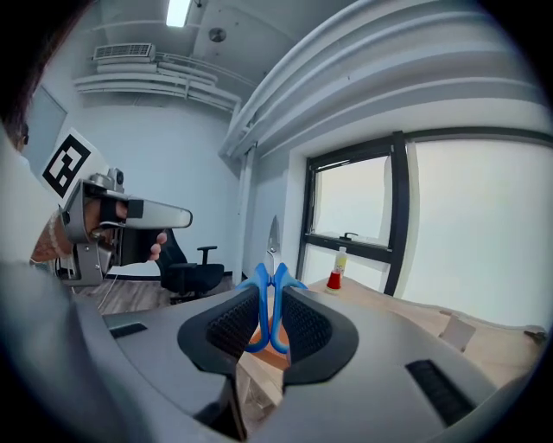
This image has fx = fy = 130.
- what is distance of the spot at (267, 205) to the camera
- 155.7 cm
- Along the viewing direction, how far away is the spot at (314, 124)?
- 98.8 cm
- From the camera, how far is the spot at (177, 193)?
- 153.8 cm
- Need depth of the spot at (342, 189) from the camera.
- 112.8 cm
